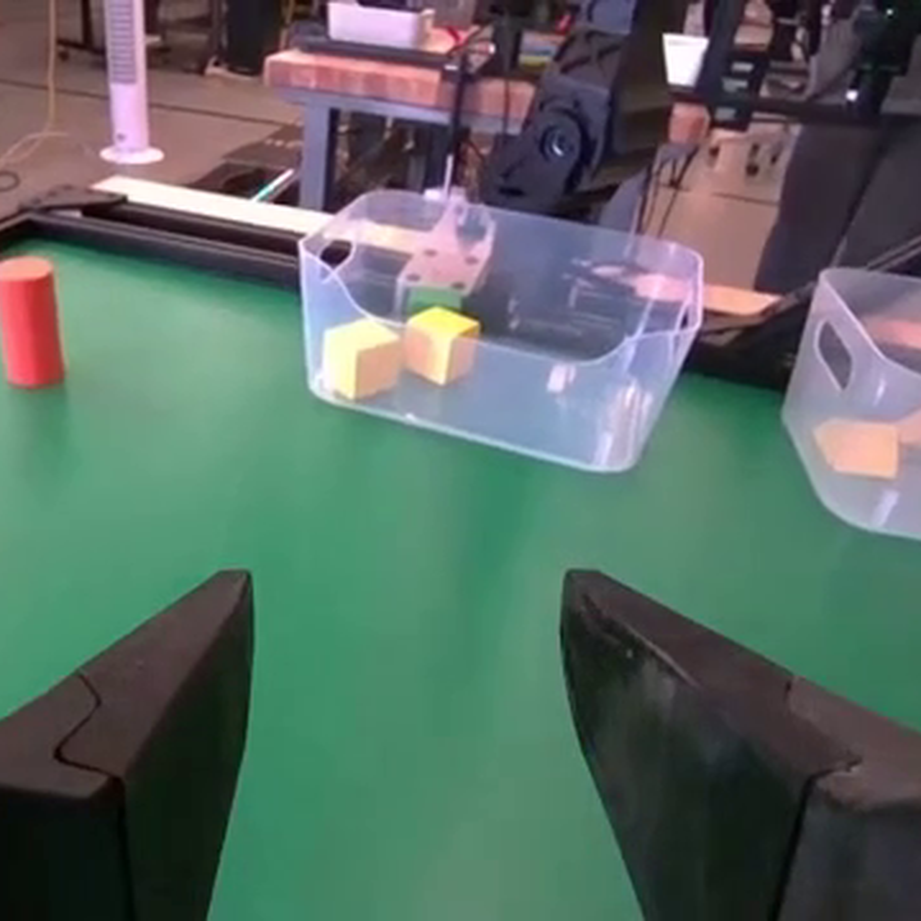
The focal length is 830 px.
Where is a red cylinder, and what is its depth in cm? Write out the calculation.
Position in the image: (24, 280)
Edge pixels: (20, 257), (35, 386)
Span in the image = √((35 − 20)² + (386 − 257)²) = 130 px
Actual span ≈ 6.6 cm
Distance from the camera = focal length × actual span / span in the image = 830 × 6.6 / 130 = 42.1 cm
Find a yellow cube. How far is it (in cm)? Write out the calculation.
Position in the image: (441, 333)
Edge pixels: (404, 333), (472, 356)
Span in the image = √((472 − 404)² + (356 − 333)²) = 72 px
Actual span ≈ 3.5 cm
Distance from the camera = focal length × actual span / span in the image = 830 × 3.5 / 72 = 40.3 cm
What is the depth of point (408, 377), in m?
0.417
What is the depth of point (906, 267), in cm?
44.7
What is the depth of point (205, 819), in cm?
8.1
